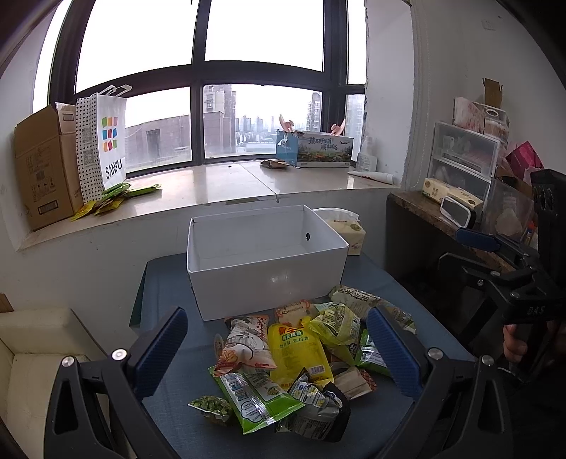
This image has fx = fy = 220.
Input: please estimate depth for the open white cardboard box located at column 265, row 261
[A] 7.1 inches
[B] 3.7 inches
[C] 1.9 inches
[D] 13.6 inches
Output: [D] 13.6 inches
Input: Work out whether pixel column 271, row 123 or the bright yellow pouch located at column 297, row 353 is the more distant one.
[A] pixel column 271, row 123
[B] the bright yellow pouch located at column 297, row 353
Output: [A] pixel column 271, row 123
Input: hey which is further back, pixel column 335, row 393 or pixel column 103, row 149
[A] pixel column 103, row 149
[B] pixel column 335, row 393
Output: [A] pixel column 103, row 149
Input: Pixel column 264, row 341 closer than pixel column 158, row 266?
[A] No
[B] Yes
Output: [B] Yes
Input: What's the as-the-crow-flies distance from pixel column 242, row 79 to the bright yellow pouch located at column 297, row 353?
[A] 71.2 inches
[B] 43.1 inches
Output: [B] 43.1 inches
Input: Camera distance of pixel column 242, row 79?
[A] 31.7 inches
[B] 21.1 inches
Output: [A] 31.7 inches
